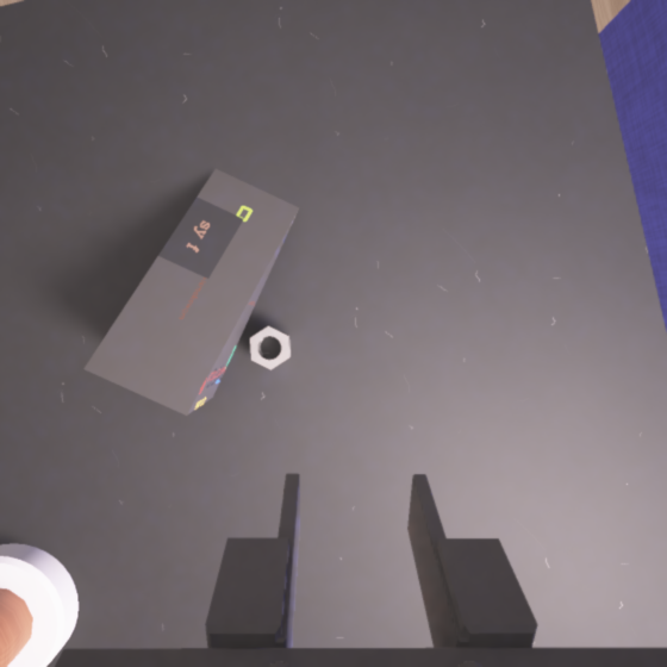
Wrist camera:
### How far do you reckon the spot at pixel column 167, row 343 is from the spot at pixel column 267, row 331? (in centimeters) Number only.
6.6

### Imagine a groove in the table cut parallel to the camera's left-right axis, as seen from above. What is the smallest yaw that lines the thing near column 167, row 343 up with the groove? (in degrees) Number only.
65

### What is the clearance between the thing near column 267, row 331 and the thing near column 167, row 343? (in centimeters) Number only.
0.8

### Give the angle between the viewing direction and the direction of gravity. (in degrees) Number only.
2

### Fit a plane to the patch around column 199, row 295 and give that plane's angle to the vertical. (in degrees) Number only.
67

